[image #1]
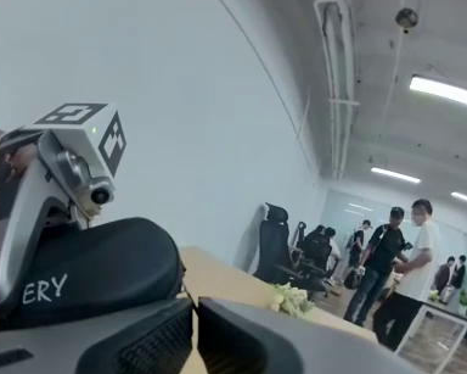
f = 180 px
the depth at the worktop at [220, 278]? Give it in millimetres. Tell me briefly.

The worktop at [220, 278] sits about 702 millimeters away.

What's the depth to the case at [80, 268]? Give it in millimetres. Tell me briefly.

Close to 62 millimeters.

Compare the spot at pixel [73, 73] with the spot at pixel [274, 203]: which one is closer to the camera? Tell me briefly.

The spot at pixel [73, 73] sits closer.

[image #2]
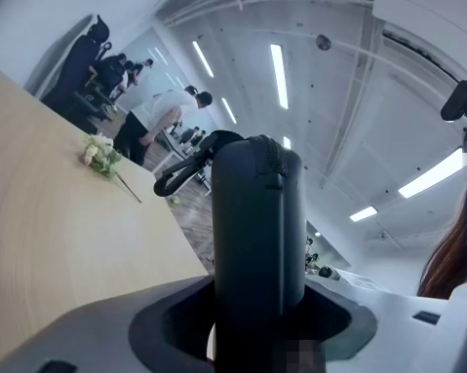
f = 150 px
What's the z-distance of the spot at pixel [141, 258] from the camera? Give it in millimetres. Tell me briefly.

That's 356 millimeters.

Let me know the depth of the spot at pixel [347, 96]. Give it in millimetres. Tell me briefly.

About 1807 millimeters.

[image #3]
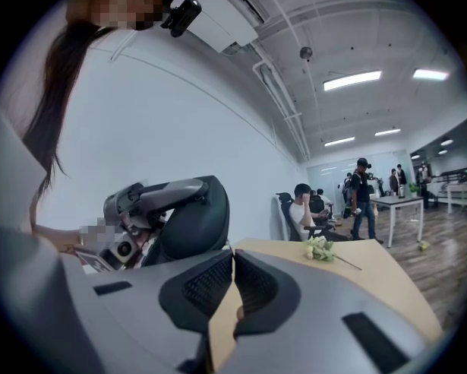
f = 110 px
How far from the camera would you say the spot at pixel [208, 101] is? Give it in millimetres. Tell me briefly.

I'd say 945 millimeters.

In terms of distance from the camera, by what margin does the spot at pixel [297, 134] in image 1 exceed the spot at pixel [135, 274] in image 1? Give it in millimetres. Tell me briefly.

The spot at pixel [297, 134] in image 1 is 2226 millimeters farther back.

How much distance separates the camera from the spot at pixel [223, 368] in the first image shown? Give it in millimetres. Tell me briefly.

I'd estimate 68 millimeters.

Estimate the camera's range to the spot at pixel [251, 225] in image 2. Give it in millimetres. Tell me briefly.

The depth is 73 millimeters.

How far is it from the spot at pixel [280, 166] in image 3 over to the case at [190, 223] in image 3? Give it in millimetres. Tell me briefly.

2388 millimeters or so.

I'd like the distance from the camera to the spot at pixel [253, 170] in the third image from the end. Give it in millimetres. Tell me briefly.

Looks like 1495 millimeters.

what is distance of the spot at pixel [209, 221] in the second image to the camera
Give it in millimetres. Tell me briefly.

Maybe 3448 millimeters.

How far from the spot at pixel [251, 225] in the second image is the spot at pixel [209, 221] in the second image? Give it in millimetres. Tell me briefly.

Best guess: 3521 millimeters.

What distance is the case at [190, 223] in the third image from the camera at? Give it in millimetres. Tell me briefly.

The case at [190, 223] in the third image sits about 105 millimeters away.

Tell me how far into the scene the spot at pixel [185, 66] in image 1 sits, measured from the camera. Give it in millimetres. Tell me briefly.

Depth: 750 millimeters.

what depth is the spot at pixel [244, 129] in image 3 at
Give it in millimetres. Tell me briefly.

Roughly 1367 millimeters.

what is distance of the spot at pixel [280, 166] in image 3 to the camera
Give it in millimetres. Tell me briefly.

2226 millimeters or so.

